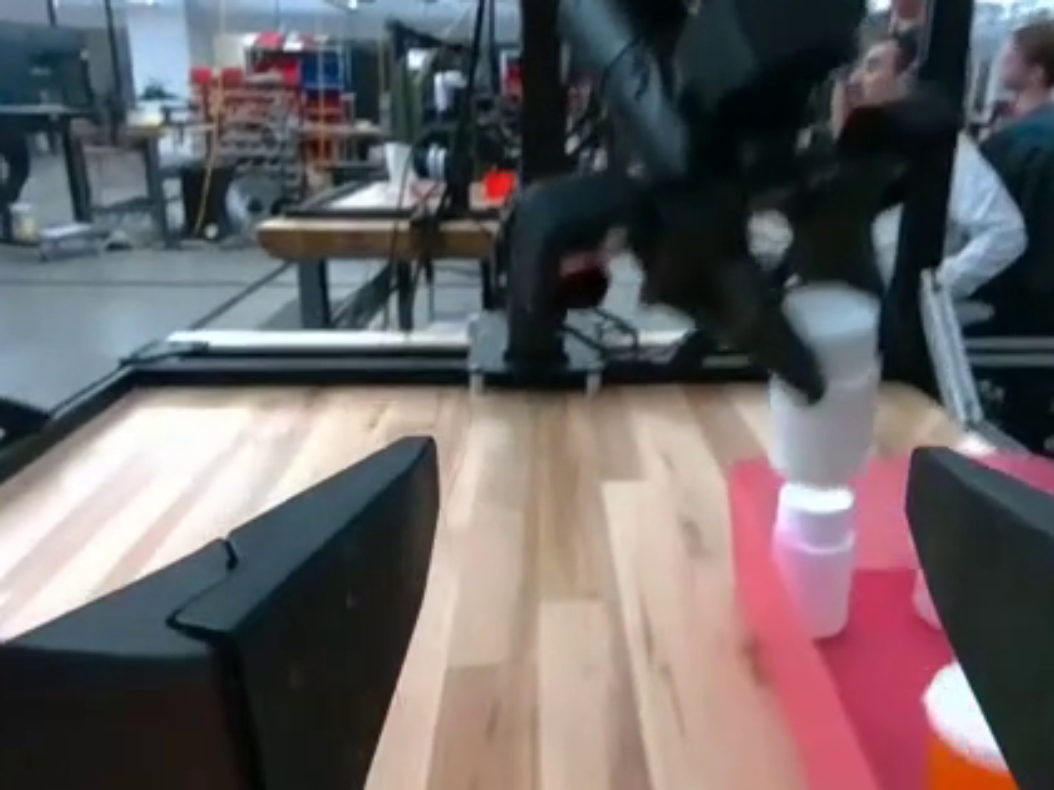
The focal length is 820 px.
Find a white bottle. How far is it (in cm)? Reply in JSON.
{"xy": [826, 427], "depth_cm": 30.7}
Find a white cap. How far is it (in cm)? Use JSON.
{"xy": [834, 314], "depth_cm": 29.6}
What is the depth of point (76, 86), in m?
4.622
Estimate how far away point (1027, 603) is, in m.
0.082
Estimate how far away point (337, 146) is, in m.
4.415
